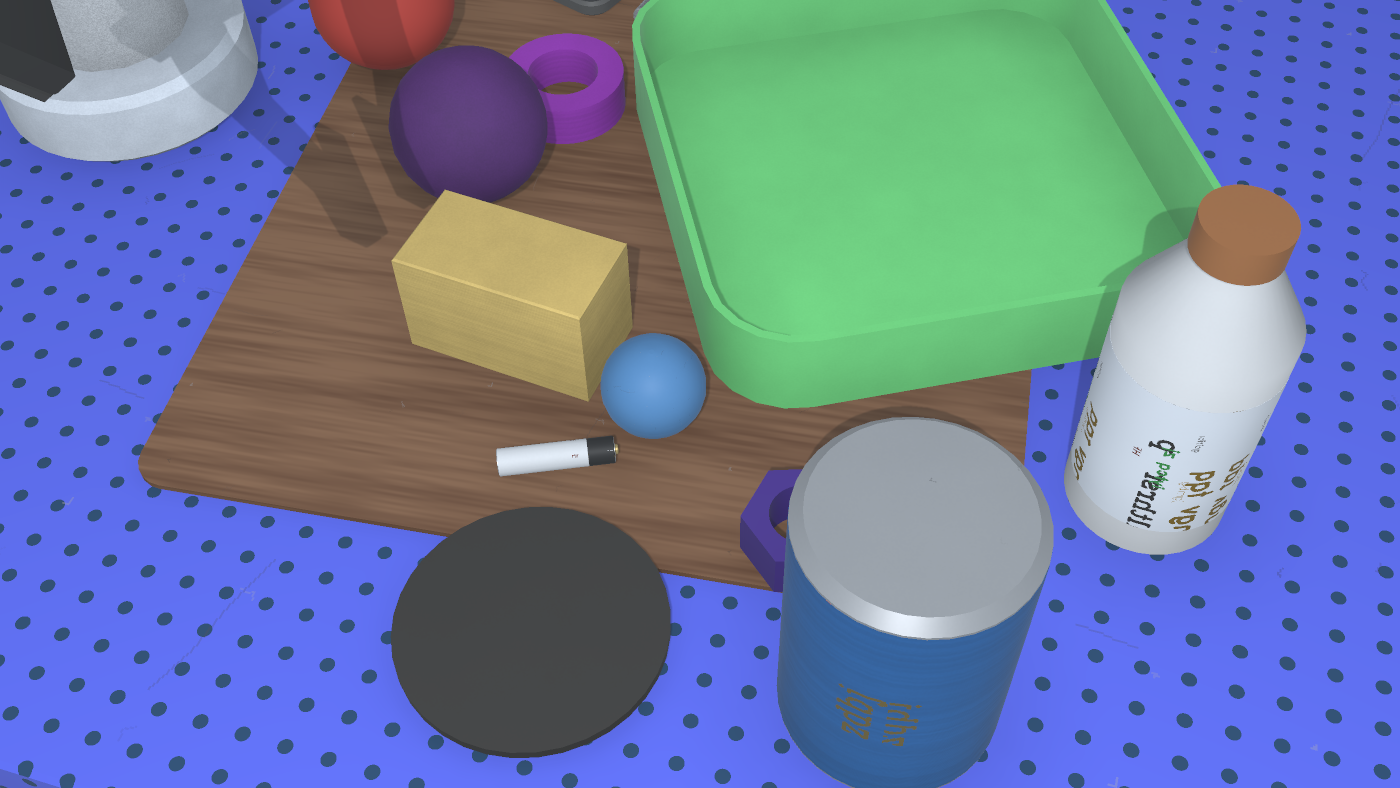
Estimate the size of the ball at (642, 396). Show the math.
Actual size ≈ 3.8 cm
Edges: (616, 423), (689, 349)
Size in pixels = √((689 - 616)² + (423 - 349)²) = 104 px
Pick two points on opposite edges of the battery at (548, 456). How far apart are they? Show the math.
Actual size ≈ 4.4 cm
Edges: (497, 462), (617, 448)
Size in pixels = √((617 - 497)² + (462 - 448)²) = 121 px
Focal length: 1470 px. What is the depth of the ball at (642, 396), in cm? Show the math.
Distance from the camera = focal length · actual size / size in pixels = 1470 · 3.8 / 104 = 53.7 cm
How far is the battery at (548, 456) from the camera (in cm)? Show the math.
Distance from the camera = focal length · actual size / size in pixels = 1470 · 4.4 / 121 = 53.5 cm
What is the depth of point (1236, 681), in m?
0.500
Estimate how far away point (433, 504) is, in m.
0.546
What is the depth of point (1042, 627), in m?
0.514
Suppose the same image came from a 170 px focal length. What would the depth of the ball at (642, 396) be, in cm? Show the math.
Distance from the camera = focal length · actual size / size in pixels = 170 · 3.8 / 104 = 6.2 cm
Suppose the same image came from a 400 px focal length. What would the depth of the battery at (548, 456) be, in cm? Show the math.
Distance from the camera = focal length · actual size / size in pixels = 400 · 4.4 / 121 = 14.5 cm
